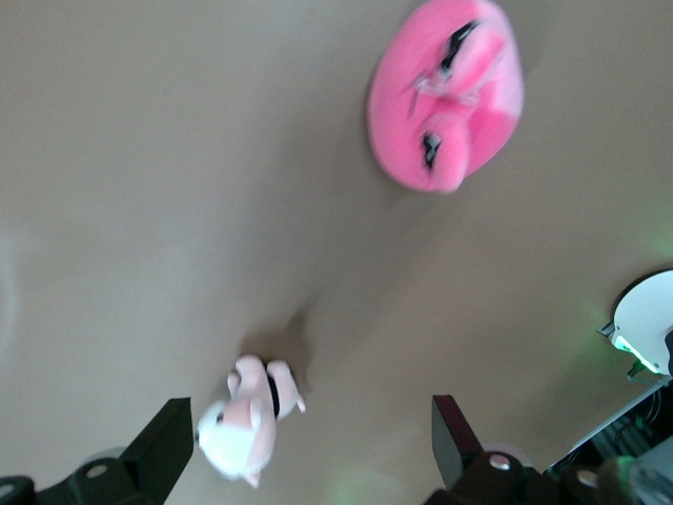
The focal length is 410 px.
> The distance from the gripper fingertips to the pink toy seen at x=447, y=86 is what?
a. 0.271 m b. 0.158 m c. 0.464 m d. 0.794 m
a. 0.271 m
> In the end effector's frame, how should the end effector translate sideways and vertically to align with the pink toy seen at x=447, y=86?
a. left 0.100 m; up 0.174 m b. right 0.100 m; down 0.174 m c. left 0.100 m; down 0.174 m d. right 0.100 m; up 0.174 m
d. right 0.100 m; up 0.174 m
